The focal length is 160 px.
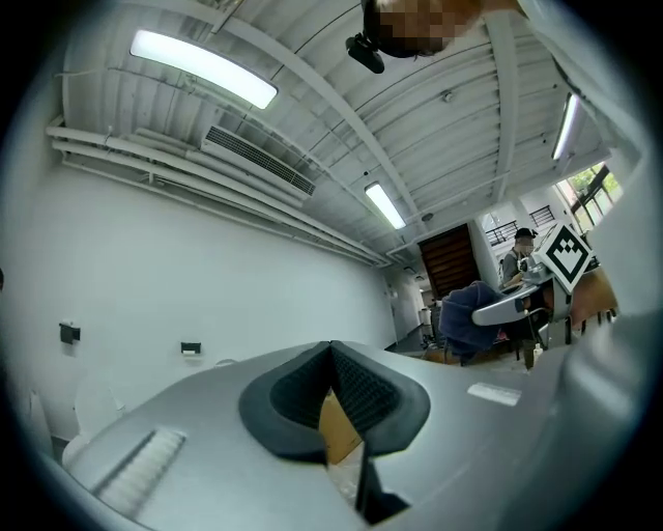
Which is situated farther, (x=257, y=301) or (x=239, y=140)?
(x=257, y=301)

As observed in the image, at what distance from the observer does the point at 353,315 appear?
9.743 ft

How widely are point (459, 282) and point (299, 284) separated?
15.150ft

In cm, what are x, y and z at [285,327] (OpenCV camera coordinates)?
(-57.8, 76.7, 180.5)

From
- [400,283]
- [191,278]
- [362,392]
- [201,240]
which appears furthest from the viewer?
[400,283]

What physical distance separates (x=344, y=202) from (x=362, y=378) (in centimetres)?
248.8

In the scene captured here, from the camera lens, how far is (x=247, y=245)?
176.2 cm

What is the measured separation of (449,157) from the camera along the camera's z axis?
5.082 feet

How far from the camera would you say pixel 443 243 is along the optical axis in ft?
11.38

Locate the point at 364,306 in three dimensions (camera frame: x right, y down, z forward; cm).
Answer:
(70.7, 92.5, 337.8)

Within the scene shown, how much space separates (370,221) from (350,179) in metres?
1.11

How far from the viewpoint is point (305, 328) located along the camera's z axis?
2.02 m

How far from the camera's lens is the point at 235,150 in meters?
1.08

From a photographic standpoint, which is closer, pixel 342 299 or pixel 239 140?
pixel 239 140

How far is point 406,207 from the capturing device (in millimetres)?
2478

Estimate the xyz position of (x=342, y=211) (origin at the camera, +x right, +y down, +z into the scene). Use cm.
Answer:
(16.5, -89.5, 250.2)

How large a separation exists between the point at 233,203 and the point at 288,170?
77.8 cm

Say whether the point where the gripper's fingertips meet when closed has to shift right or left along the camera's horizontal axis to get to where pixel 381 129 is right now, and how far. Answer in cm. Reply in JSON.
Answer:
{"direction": "right", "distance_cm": 50.7}

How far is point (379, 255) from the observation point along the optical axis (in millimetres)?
3609

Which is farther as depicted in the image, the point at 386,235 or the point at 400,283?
the point at 400,283

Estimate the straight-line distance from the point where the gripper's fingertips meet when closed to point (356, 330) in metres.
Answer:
3.07

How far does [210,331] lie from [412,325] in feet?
17.86

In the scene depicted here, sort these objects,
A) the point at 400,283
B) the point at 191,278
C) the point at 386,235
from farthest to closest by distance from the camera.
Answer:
the point at 400,283
the point at 386,235
the point at 191,278

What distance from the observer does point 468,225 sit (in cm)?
294.4

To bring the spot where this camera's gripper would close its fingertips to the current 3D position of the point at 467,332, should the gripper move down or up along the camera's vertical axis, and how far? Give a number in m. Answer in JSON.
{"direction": "down", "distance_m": 0.039}

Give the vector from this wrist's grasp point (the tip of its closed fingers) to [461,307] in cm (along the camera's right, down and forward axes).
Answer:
(17.0, 0.5, 6.6)

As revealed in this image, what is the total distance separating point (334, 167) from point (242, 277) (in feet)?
5.47
